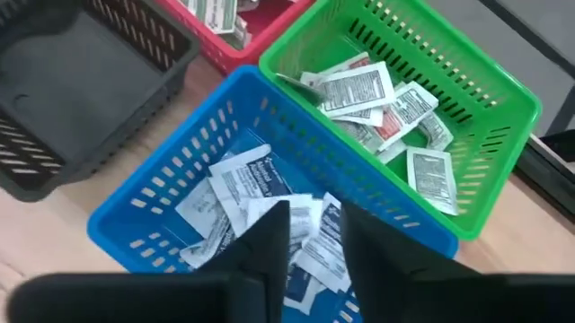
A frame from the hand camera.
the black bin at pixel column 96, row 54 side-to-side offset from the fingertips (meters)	left: 0.142
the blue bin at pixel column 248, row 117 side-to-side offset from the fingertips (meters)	left: 0.037
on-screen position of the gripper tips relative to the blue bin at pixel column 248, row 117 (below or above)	below
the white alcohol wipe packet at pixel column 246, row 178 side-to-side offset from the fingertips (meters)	left: 0.039
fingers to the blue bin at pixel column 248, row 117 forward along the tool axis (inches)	3.6
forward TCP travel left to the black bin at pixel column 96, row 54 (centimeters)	11.3
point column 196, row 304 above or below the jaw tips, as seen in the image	below
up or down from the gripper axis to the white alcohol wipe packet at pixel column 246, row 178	down
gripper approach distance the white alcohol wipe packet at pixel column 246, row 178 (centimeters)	7.7
